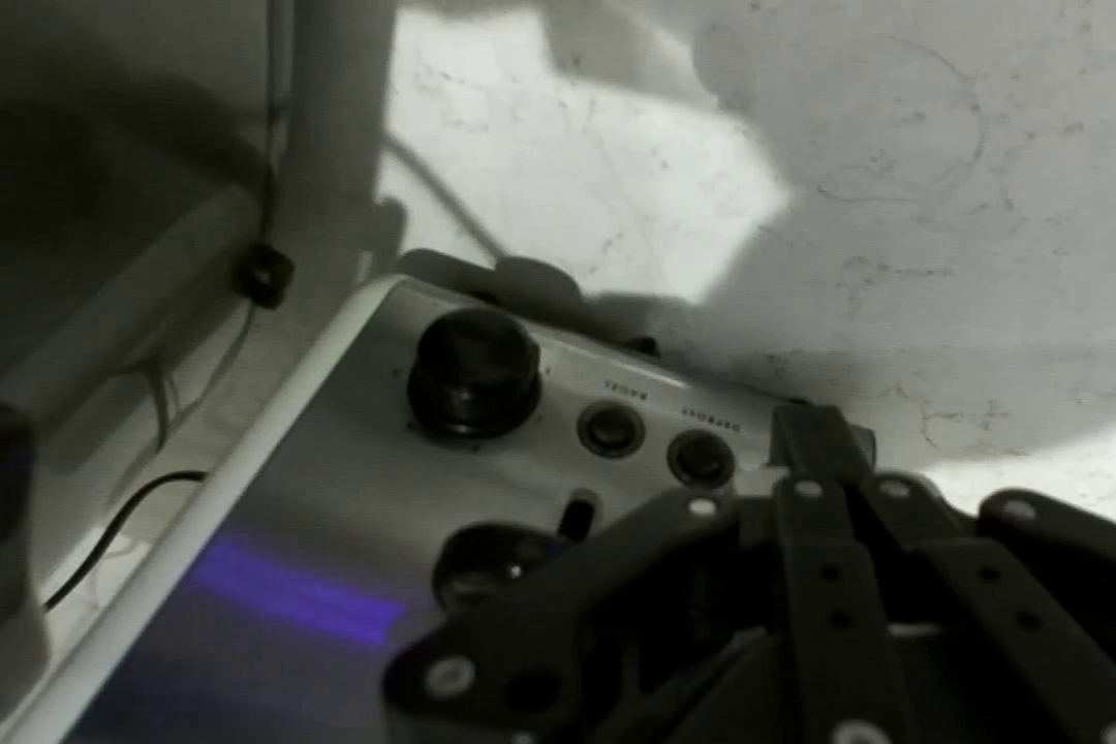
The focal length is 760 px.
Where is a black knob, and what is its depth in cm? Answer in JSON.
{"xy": [475, 385], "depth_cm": 16.3}
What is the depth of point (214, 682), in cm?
13.1
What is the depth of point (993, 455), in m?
0.23
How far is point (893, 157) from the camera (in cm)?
16.3
